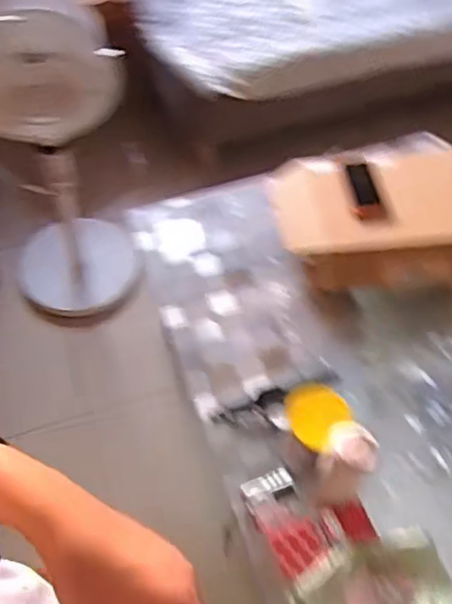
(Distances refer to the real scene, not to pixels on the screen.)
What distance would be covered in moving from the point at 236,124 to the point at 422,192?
654 millimetres

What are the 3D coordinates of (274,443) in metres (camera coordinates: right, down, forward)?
(0.080, 0.233, 1.082)

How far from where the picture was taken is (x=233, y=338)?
1.211 meters

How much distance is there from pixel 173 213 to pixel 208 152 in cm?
55.1

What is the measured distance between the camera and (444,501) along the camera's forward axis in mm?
1055

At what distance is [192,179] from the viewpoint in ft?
6.317

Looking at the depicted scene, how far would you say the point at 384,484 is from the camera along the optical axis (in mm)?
1061

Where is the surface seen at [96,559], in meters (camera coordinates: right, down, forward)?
(-0.071, 0.141, 0.357)

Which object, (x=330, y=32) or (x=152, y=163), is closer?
(x=330, y=32)

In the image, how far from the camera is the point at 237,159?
186.8 centimetres

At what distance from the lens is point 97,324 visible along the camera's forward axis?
1568 mm

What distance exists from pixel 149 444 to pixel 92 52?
33.16 inches

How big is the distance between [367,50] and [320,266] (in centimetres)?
76.8

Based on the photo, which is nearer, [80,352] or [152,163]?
[80,352]

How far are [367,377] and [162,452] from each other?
547 mm

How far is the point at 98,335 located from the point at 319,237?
1.935 ft

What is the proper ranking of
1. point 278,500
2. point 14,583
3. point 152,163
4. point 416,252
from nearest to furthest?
point 14,583 < point 278,500 < point 416,252 < point 152,163

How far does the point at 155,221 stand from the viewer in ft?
4.451

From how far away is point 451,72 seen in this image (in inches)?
74.51

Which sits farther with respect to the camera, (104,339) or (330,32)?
(330,32)

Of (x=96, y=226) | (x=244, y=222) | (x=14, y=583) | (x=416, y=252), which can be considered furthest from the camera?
(x=96, y=226)

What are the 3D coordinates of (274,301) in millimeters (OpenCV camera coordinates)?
(94, -2, 1264)

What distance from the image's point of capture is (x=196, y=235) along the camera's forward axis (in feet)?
4.374
